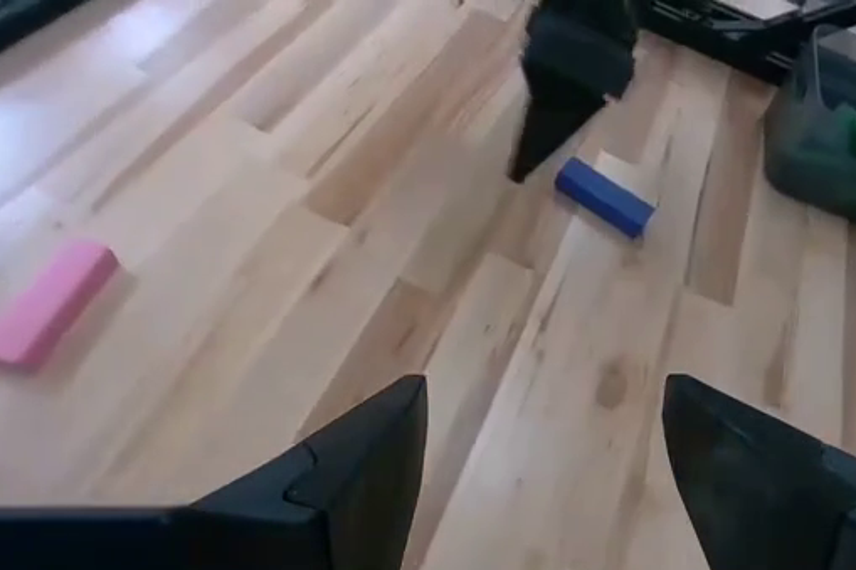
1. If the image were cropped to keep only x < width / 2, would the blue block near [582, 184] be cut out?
Yes.
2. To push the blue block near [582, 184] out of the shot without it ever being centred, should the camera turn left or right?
Left.
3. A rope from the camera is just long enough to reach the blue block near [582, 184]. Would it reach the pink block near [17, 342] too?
Yes.
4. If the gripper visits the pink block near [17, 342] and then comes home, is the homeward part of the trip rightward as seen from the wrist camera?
Yes.
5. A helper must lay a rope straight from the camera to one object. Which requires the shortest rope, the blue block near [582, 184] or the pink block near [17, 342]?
The pink block.
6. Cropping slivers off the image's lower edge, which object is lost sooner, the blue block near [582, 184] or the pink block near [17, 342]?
The pink block.
